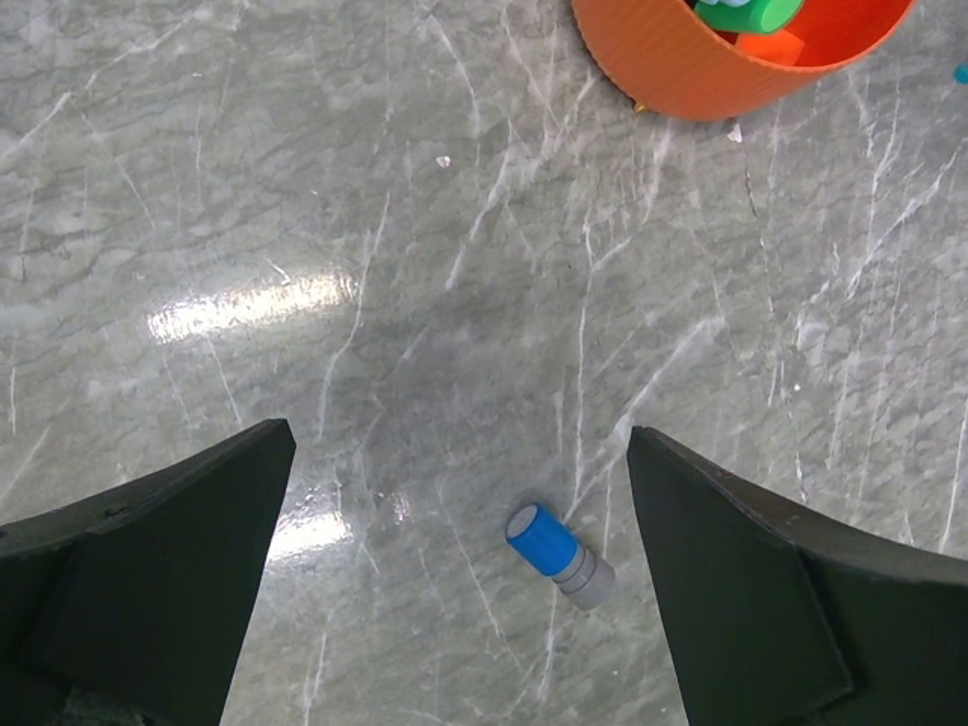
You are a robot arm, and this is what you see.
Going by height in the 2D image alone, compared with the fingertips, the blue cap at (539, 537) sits lower.
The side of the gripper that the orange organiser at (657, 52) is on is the right.
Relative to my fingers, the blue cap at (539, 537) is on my right.
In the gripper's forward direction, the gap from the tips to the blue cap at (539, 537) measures 5cm.
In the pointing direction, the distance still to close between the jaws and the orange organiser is 20cm.
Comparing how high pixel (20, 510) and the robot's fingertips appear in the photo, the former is lower.
